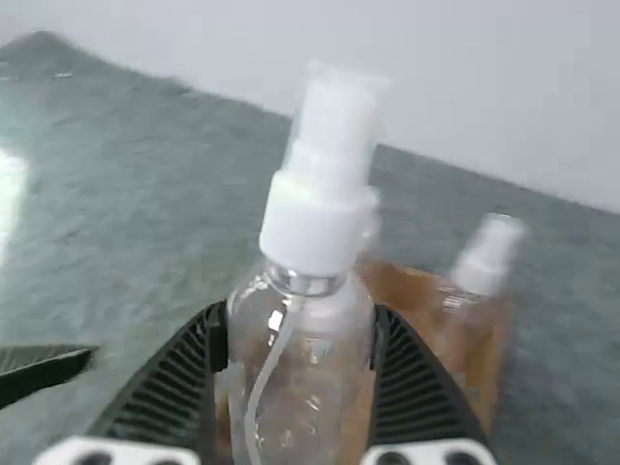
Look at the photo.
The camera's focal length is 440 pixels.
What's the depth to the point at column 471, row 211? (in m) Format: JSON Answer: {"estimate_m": 0.524}
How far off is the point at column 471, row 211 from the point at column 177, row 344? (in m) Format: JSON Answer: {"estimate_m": 0.471}
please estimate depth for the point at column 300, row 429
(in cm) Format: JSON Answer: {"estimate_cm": 13.9}
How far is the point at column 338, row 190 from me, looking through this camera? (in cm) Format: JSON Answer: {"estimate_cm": 10.3}
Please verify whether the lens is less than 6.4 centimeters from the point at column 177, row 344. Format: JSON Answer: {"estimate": false}
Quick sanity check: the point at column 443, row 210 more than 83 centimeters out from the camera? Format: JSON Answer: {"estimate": false}
